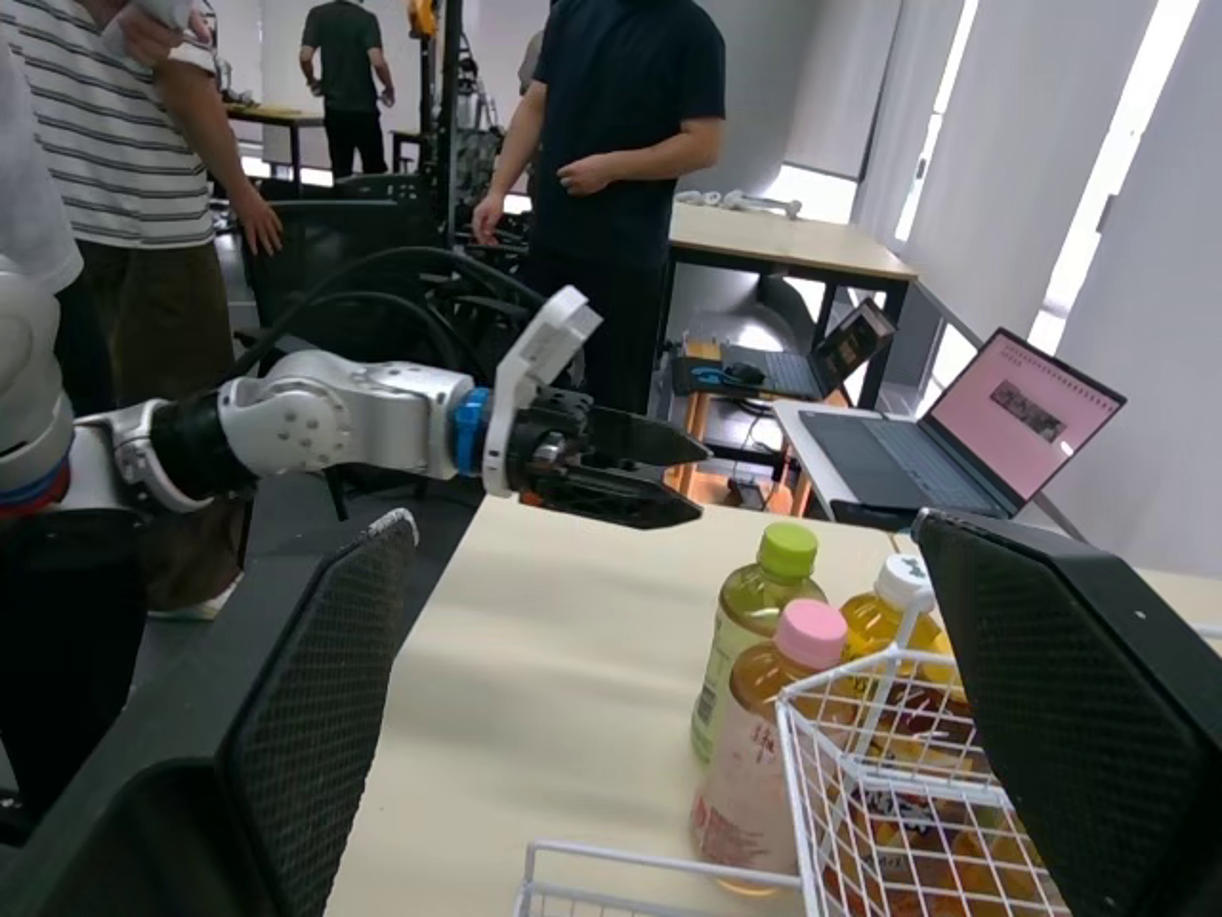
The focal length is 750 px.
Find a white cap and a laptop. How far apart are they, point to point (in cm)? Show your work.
White cap: pixel (905, 587), depth ≈ 37.5 cm
Laptop: pixel (1020, 411), depth ≈ 113.9 cm
Difference in the image plane ≈ 49.9 cm
Depth difference = 113.9 − 37.5 = 76.4 cm
Total distance = √(difference in the image plane² + depth difference²) = √(49.9² + 76.4²) = 91.3 cm
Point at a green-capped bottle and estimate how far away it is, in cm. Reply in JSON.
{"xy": [753, 600], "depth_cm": 39.4}
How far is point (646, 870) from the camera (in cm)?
38.4
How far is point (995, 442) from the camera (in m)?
1.147
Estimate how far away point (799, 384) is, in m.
1.705
